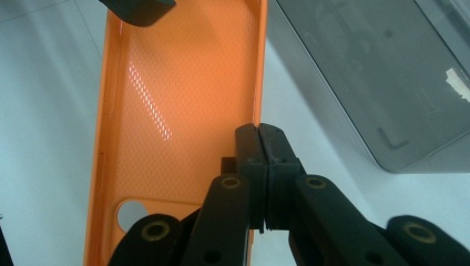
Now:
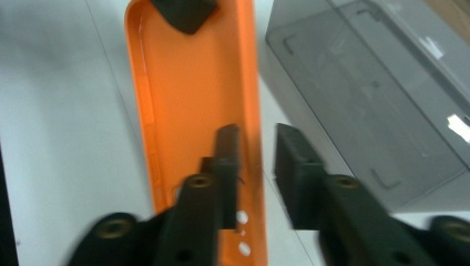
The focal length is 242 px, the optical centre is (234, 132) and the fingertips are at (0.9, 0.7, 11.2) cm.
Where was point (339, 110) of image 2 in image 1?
[347, 65]
